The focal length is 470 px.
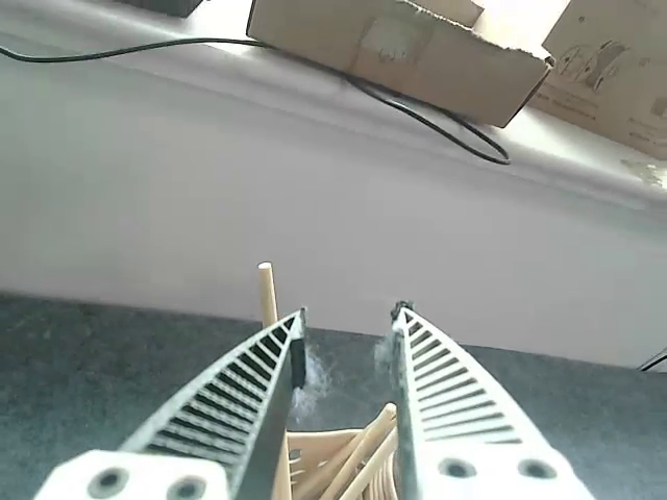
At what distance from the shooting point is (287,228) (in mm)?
401

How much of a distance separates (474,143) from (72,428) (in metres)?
0.358

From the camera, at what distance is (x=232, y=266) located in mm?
424

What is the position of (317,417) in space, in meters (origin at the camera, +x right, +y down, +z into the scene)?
(-0.015, 0.151, 0.423)

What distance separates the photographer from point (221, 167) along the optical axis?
0.352 metres

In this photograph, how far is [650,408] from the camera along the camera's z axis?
0.570 meters

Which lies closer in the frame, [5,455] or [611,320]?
[5,455]

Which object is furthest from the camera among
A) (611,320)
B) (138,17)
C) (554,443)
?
(611,320)

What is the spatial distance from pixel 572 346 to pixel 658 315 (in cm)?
9.9

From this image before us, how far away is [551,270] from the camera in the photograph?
47.3 centimetres

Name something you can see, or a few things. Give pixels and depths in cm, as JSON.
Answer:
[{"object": "cardboard box", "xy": [438, 63], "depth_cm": 28.8}]

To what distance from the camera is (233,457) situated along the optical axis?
0.266 ft

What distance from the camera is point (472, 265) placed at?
457 mm

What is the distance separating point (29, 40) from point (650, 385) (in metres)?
0.727

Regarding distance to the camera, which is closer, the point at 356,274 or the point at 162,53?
the point at 162,53

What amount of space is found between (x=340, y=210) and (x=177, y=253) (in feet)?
0.478

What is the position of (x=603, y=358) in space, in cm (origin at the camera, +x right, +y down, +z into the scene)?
(34.2, 13.8, 59.7)

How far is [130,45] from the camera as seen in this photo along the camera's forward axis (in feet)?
0.854
